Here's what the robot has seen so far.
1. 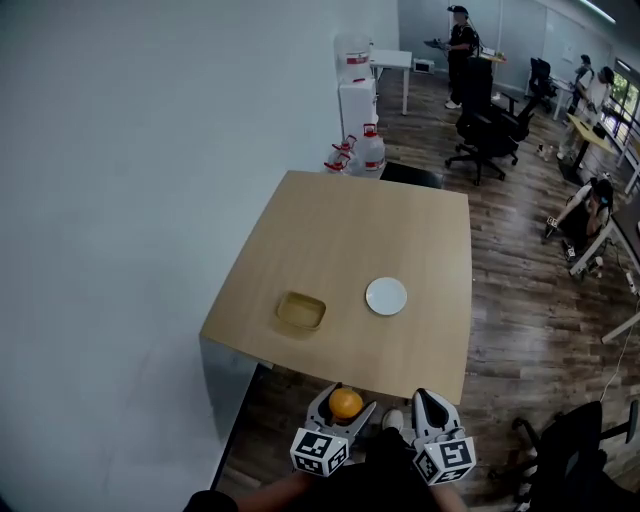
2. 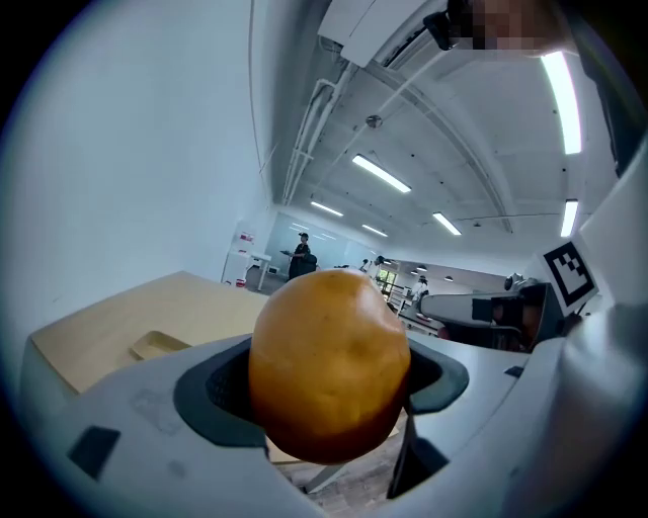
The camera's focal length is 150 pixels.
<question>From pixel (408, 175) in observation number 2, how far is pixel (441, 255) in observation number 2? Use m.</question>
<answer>2.81 m</answer>
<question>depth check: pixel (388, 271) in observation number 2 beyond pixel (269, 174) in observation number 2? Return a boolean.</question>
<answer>True</answer>
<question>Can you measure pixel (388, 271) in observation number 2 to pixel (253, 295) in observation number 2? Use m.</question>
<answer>5.42 m</answer>
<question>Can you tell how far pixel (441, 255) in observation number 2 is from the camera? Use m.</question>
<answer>4.17 m</answer>
